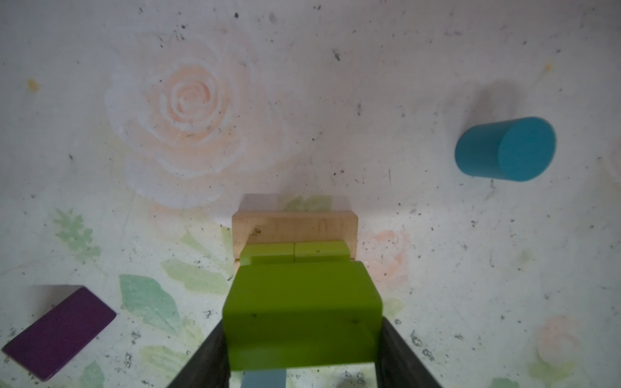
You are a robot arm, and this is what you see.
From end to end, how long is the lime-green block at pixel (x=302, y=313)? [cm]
5.9 cm
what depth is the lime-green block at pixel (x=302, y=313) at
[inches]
3.1 in
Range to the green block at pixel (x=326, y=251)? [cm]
11.8 cm
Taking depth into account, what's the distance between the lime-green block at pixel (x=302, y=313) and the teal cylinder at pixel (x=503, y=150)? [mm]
121 mm
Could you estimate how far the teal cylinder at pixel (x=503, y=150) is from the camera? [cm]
10.8 cm
